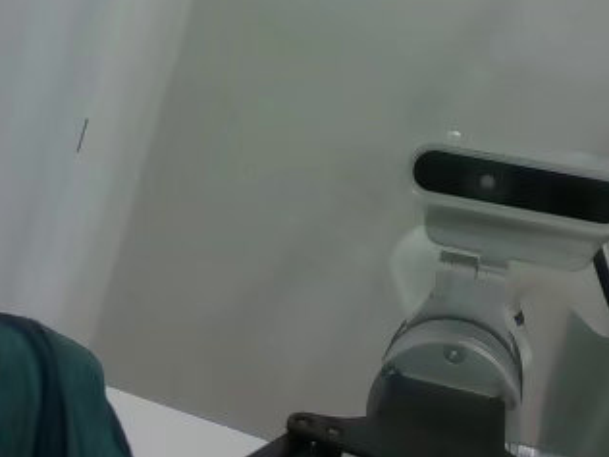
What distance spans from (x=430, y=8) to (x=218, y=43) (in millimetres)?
306

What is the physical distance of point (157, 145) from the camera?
1.694m

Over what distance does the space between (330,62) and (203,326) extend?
42.9cm

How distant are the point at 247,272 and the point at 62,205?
0.416 metres

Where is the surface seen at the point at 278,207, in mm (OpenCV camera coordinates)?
(-38, -31, 1699)

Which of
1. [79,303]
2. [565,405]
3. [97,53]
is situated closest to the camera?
[565,405]

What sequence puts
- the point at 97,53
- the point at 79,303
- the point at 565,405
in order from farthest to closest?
the point at 79,303 > the point at 97,53 > the point at 565,405

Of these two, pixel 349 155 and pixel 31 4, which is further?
pixel 349 155

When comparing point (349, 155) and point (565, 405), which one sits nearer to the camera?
point (565, 405)

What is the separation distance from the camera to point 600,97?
1.671 metres

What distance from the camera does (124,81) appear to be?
1.448 metres

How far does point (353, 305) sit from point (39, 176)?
24.08 inches

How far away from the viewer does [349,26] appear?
1.664 m

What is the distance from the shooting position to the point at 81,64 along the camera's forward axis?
126.3 centimetres

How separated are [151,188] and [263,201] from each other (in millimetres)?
165

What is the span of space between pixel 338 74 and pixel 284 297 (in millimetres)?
334

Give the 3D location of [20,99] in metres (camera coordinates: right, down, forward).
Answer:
(-0.273, -0.124, 1.113)

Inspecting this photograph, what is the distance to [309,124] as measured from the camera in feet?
5.520

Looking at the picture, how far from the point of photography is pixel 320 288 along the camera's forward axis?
1.714 m

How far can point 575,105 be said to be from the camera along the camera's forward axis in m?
1.674

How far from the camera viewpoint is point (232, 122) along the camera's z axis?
168.5 centimetres

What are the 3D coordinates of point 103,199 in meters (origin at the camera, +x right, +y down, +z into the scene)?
(-0.264, -0.038, 1.526)
